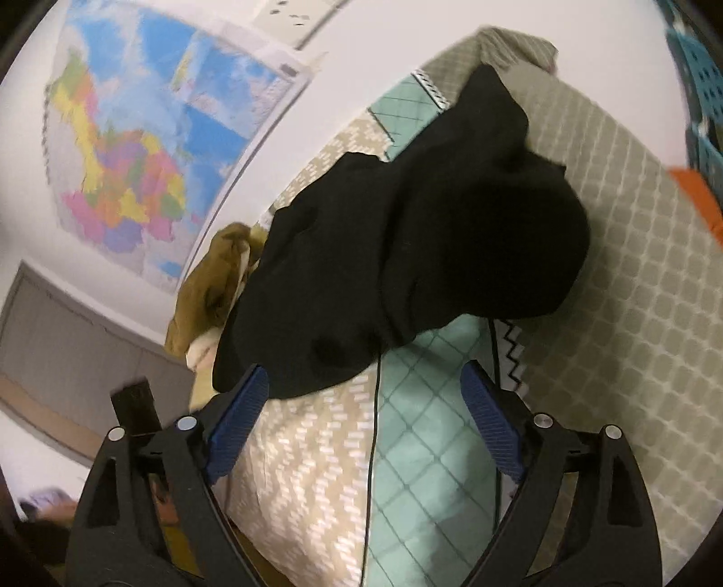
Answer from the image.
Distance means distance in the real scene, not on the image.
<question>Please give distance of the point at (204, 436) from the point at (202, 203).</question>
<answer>62 centimetres</answer>
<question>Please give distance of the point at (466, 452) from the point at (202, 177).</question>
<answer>61 centimetres</answer>
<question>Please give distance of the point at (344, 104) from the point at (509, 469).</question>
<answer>45 centimetres</answer>
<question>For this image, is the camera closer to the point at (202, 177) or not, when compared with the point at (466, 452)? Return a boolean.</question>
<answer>False</answer>
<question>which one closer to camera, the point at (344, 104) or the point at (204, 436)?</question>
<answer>The point at (204, 436)</answer>
